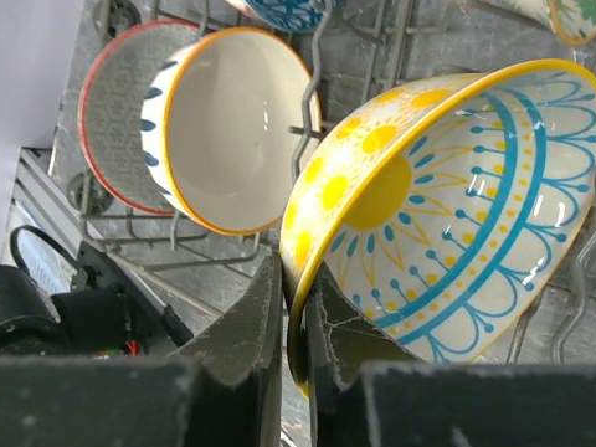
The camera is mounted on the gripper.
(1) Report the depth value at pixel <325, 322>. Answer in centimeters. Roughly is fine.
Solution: 9 centimeters
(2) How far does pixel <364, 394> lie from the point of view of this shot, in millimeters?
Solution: 33 millimeters
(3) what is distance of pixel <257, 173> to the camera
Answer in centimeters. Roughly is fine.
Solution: 30 centimeters
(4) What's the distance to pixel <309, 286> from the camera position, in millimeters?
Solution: 115 millimeters
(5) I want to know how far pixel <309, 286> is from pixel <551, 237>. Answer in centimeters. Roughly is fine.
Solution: 11 centimeters
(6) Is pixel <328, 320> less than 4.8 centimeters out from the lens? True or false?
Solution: false
